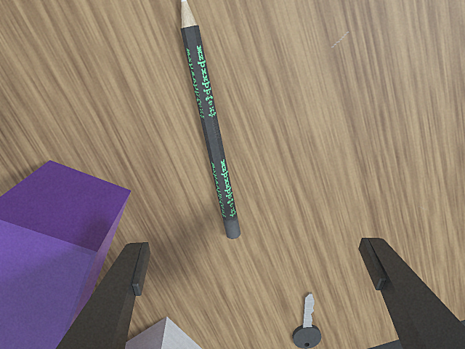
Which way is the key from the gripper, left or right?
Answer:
right
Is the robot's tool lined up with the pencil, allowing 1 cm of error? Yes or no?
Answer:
No.
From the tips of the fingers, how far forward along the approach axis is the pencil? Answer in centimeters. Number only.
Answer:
7.9
